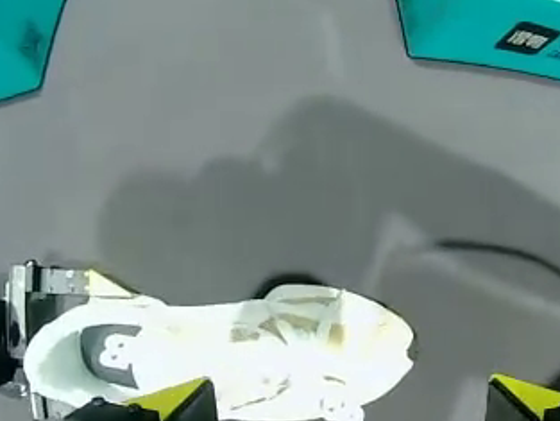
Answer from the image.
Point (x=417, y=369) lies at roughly 0.307 m from the camera.
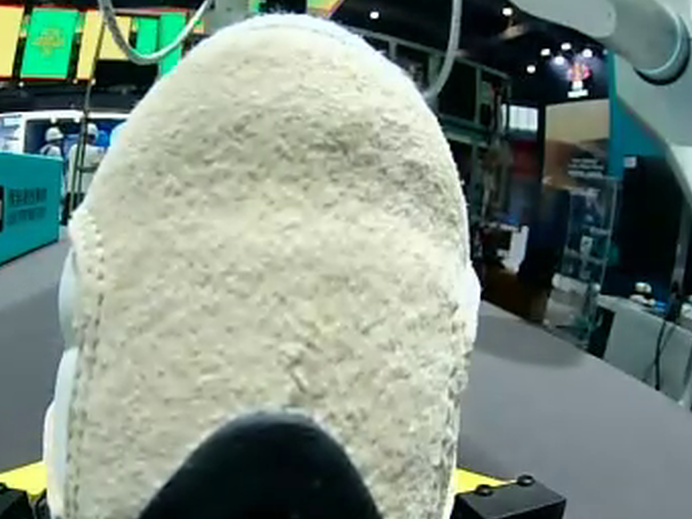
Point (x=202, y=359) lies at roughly 0.050 m from the camera.
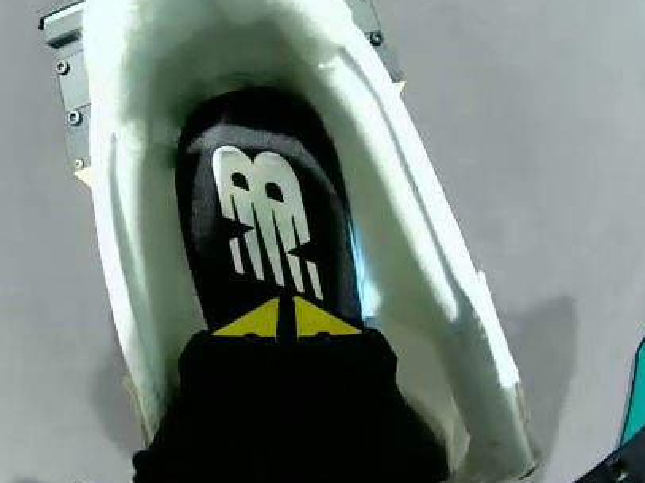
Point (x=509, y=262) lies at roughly 0.172 m from the camera.
